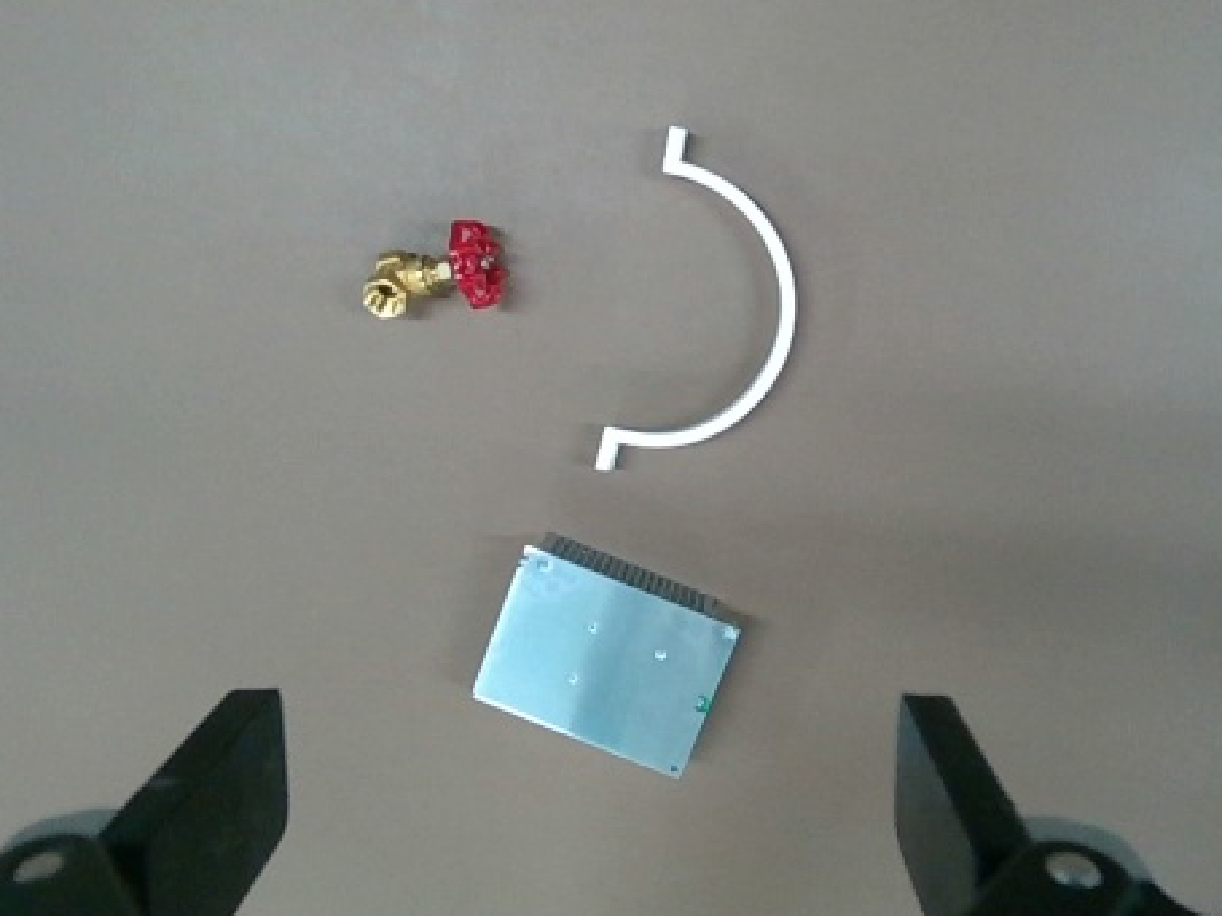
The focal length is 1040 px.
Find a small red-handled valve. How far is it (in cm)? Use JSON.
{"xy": [406, 278], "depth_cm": 58.4}
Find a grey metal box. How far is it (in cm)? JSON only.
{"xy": [608, 654], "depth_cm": 59.1}
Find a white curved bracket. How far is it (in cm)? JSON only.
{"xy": [613, 439], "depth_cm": 59.1}
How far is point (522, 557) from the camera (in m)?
0.591
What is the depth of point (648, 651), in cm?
58.9
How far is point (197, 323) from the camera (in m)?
0.625
